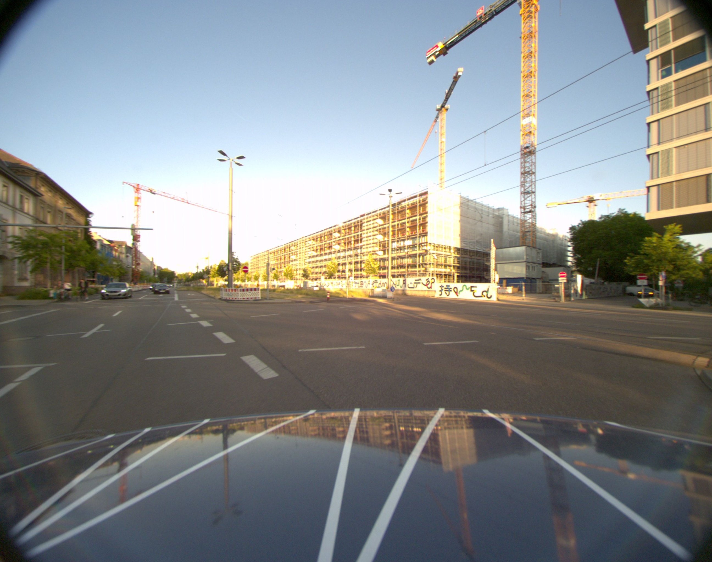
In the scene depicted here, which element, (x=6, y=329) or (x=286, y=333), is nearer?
(x=286, y=333)

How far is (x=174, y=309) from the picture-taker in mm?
15825

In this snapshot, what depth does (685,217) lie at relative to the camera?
23.0m

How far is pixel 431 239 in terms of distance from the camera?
49037 mm

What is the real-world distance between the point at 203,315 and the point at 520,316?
53.5ft

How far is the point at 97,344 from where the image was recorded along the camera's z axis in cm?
669

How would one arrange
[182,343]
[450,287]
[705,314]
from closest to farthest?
[182,343] → [705,314] → [450,287]

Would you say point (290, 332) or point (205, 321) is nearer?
point (290, 332)

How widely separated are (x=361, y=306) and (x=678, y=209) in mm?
30153

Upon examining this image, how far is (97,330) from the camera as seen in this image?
28.6ft

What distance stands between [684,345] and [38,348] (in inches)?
668

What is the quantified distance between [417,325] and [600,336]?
5703mm

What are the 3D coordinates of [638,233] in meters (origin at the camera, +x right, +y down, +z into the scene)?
(73.82, -13.22, 65.56)

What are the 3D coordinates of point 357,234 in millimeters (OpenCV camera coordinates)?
(58, -14209, 71559)

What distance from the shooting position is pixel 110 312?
14211 mm

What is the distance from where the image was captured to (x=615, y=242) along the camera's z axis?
207 feet

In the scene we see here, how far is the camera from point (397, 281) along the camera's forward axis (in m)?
44.6

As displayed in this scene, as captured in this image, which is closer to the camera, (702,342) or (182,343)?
(182,343)

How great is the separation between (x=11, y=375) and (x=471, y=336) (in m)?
10.4

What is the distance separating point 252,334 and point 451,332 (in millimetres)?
6507

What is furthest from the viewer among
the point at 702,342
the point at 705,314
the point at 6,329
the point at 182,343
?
the point at 705,314

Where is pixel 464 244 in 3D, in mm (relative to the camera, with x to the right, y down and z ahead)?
(23861, -8752, 55607)

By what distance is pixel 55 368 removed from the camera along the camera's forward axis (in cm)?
485
